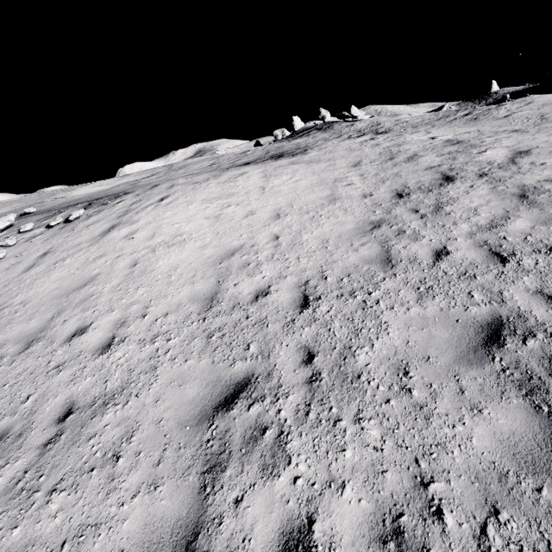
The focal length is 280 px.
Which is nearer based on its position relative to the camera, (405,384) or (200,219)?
(405,384)

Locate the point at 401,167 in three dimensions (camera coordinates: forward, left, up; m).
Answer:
(11.69, -5.31, 4.58)

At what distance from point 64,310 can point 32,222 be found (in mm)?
8628

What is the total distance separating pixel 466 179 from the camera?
9453mm

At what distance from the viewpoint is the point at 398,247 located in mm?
6637

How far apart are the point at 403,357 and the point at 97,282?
7.68 m

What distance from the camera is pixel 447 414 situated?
11.3ft

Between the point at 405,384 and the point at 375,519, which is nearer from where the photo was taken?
the point at 375,519

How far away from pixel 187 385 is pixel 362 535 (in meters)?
3.04

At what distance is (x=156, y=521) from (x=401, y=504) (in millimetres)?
2712

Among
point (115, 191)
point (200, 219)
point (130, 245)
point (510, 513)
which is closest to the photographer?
point (510, 513)

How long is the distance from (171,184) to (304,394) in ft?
37.6

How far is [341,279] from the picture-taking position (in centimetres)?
603

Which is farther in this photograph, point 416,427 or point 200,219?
point 200,219

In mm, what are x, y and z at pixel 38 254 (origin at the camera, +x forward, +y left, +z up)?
(9648, 8307, 739)

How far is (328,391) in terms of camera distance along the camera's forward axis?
4.02 meters

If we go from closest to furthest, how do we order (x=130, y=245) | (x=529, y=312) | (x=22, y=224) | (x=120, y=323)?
(x=529, y=312), (x=120, y=323), (x=130, y=245), (x=22, y=224)

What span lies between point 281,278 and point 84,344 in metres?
4.43

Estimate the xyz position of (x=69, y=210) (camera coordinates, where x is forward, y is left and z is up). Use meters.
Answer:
(12.62, 9.45, 3.02)

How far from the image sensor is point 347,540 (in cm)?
273

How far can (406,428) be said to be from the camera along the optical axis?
11.3 feet

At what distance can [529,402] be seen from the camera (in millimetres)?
3369

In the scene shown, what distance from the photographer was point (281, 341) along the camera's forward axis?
495 cm
